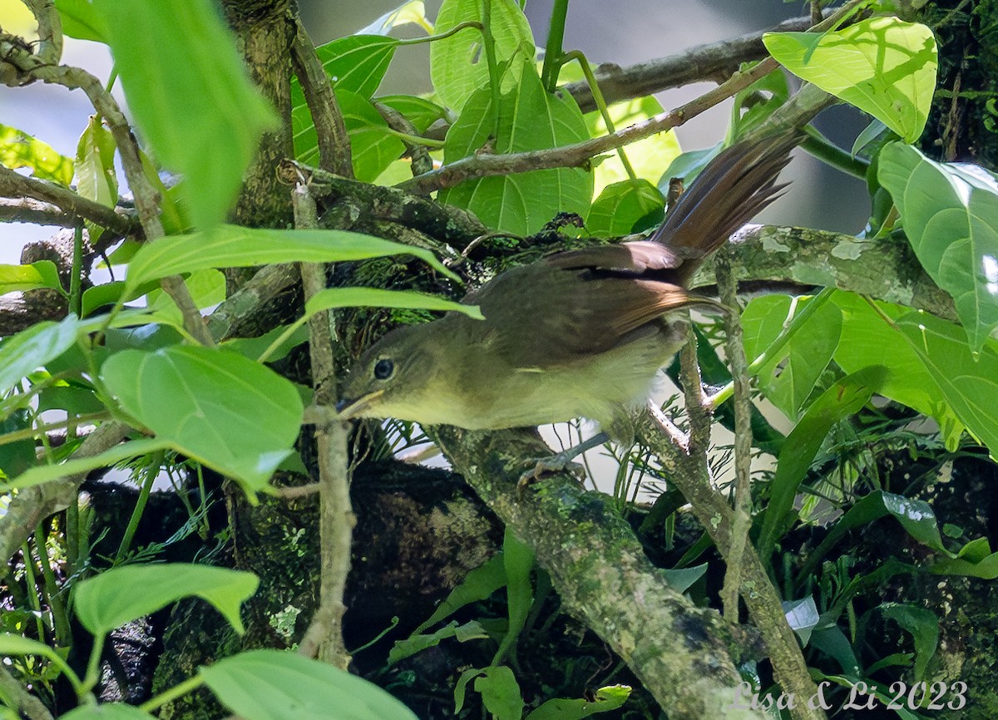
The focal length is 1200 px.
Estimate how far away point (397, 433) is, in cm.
50.5
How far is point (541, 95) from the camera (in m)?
0.506
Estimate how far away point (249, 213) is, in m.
0.447
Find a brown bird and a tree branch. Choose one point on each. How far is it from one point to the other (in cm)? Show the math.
Brown bird: at (569, 321), depth: about 45.0 cm
Tree branch: at (580, 149), depth: about 47.0 cm
Offset in the image plane: about 6.9 cm
Depth offset = 47.0 - 45.0 = 2.0 cm
Straight-line distance = sqrt(offset in the image plane^2 + depth offset^2) = sqrt(6.9^2 + 2.0^2) = 7.2 cm
